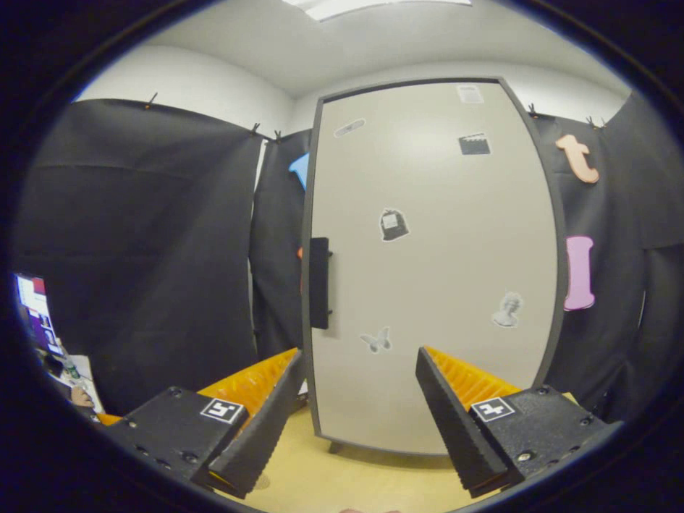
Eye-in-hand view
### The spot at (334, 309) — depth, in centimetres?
32.8 cm.

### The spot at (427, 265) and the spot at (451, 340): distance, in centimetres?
11.2 cm.

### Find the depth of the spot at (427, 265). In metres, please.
0.273 m.

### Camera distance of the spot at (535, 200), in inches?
8.2 in.

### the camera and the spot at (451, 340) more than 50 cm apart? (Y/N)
N.

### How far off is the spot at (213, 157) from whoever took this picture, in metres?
0.947 m.

